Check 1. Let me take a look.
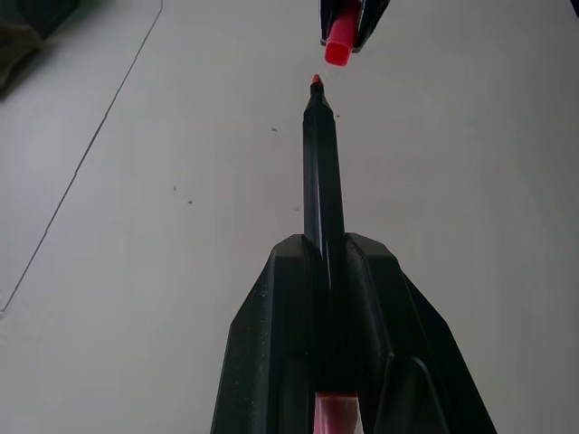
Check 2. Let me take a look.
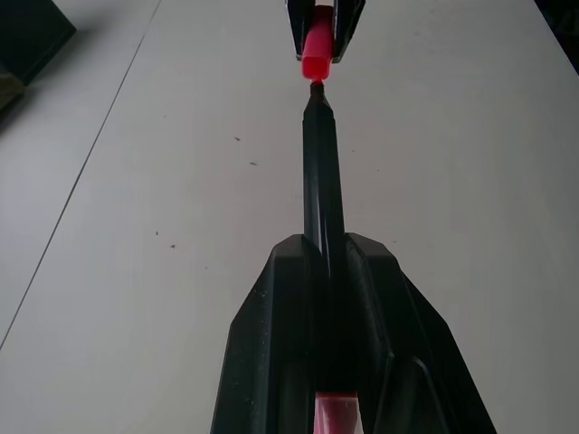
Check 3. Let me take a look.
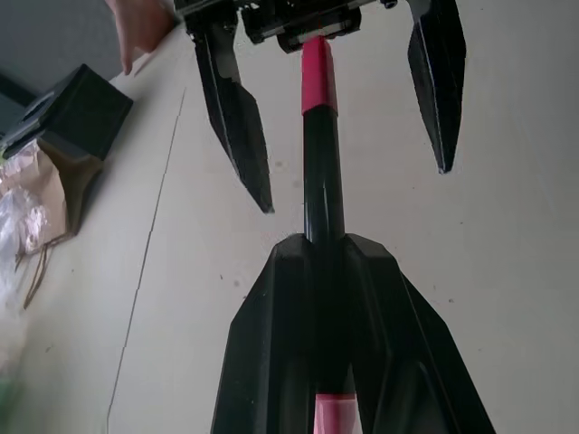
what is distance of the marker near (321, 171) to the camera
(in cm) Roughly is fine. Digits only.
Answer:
10
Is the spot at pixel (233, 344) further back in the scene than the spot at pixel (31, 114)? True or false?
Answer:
false
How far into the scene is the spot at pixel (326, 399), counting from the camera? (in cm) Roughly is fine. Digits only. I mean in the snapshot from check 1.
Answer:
7
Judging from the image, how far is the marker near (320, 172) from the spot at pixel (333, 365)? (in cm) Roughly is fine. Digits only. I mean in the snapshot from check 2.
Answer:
5
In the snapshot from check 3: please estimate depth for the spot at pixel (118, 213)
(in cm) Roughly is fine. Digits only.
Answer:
36
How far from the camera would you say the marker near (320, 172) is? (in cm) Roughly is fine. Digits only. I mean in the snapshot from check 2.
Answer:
10
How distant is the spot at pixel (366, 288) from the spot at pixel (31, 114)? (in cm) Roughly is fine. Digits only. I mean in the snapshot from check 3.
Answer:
61
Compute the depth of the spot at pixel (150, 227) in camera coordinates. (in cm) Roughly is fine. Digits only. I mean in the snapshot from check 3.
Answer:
31
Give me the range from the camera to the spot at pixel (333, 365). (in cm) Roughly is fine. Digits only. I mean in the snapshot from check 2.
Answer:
7
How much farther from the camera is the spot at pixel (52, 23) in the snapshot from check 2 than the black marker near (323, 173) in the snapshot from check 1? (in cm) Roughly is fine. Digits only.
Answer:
32
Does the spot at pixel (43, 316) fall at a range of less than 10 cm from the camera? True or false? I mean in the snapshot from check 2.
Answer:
false
